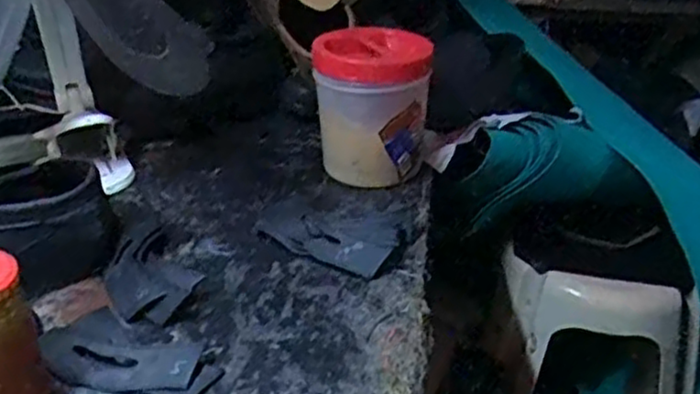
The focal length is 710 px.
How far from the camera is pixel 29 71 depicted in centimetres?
85.1

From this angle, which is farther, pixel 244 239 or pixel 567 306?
pixel 567 306

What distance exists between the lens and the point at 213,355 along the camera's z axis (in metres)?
0.520

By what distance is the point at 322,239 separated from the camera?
627 millimetres

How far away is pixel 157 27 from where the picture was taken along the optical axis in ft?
2.132

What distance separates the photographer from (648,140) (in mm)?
1299

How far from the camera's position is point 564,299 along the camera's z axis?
3.077 feet

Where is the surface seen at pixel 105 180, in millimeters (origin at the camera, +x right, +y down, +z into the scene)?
(-258, -18, 753)

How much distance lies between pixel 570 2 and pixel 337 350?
1.092 meters

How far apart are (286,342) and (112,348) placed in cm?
12.7

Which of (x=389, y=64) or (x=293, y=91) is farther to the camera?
(x=293, y=91)

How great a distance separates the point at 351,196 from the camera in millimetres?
712

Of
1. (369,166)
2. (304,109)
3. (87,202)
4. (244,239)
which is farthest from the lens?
(304,109)

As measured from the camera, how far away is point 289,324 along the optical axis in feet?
1.830

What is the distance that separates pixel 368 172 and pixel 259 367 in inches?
10.64

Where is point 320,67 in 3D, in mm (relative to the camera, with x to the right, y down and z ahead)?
(-29, -126, 695)

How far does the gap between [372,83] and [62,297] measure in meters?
0.329

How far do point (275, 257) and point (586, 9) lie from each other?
3.415 feet

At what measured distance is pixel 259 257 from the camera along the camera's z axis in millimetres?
632

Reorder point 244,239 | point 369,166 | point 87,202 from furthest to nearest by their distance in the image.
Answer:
point 369,166 > point 244,239 > point 87,202

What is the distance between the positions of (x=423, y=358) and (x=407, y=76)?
0.274m

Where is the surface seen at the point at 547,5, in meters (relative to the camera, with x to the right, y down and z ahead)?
(0.387, -0.374, 1.399)
